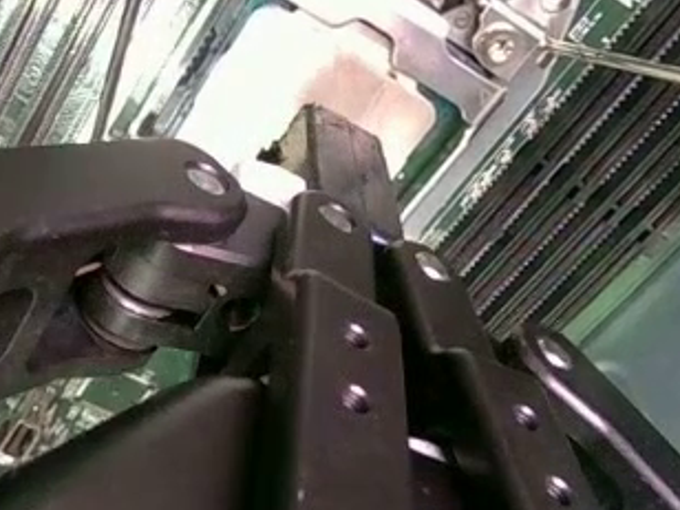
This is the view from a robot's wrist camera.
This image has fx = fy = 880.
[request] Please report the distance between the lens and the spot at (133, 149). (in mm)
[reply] It's roughly 113 mm from the lens.
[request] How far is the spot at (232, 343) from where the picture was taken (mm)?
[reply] Close to 120 mm.
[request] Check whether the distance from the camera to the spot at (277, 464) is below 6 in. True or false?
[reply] True.
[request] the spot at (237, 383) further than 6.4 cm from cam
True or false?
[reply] True.
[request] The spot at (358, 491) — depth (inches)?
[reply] Depth: 3.0 in.
